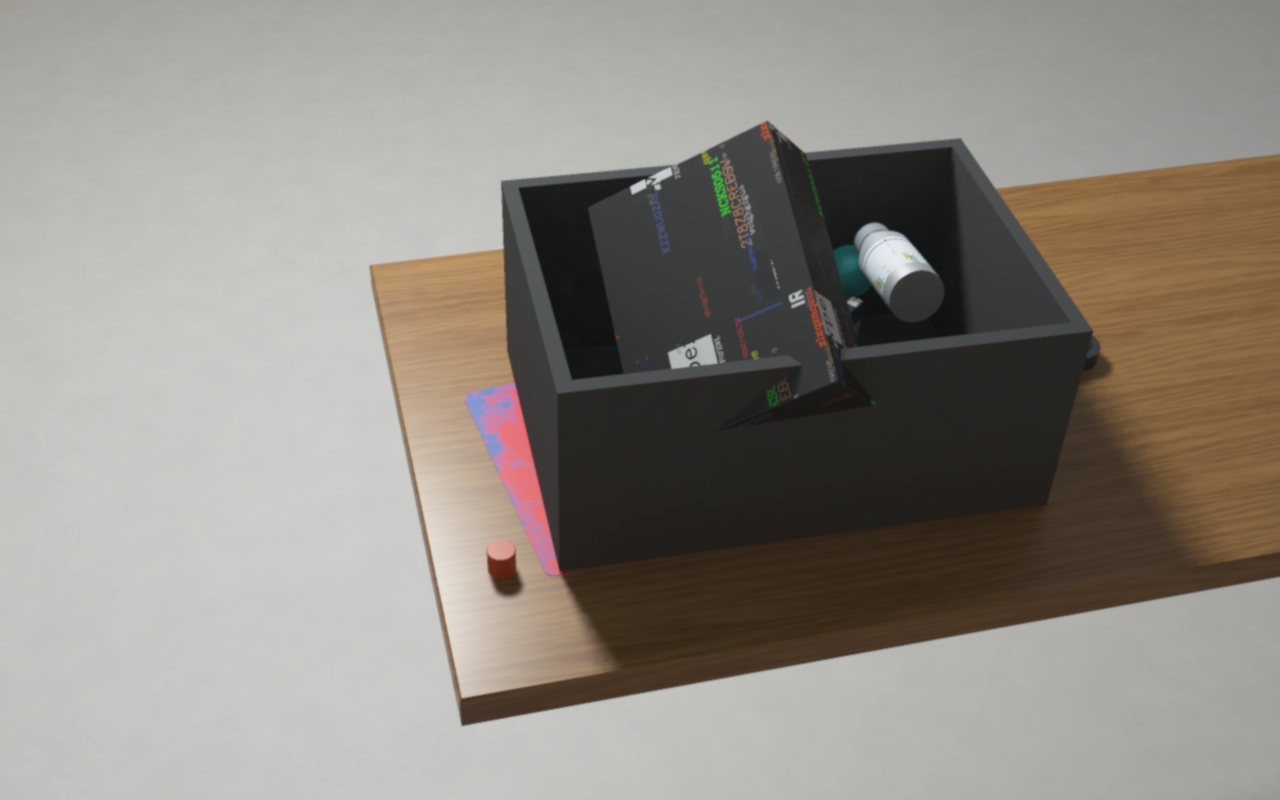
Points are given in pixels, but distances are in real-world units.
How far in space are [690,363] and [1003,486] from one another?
26.7 centimetres

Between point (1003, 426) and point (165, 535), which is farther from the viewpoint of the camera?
point (165, 535)

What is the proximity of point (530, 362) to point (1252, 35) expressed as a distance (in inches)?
104.84

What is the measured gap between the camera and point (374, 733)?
75.24 inches

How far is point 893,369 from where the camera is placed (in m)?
1.093

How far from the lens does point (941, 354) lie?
3.587 feet

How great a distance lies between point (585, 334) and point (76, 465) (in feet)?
3.920

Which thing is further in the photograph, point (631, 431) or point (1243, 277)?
point (1243, 277)

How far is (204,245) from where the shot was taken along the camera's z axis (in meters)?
2.667

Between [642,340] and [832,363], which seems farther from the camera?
[642,340]

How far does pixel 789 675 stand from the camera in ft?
6.547

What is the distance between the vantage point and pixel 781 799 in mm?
1854

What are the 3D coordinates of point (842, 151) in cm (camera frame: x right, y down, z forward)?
(16.4, -20.1, 128.1)

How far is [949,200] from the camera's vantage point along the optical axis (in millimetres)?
1310

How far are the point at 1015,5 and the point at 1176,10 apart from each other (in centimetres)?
34.7

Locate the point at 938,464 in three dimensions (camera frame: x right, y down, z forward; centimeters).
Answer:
(21.9, 4.7, 116.5)

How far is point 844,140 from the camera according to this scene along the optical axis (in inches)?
117.17
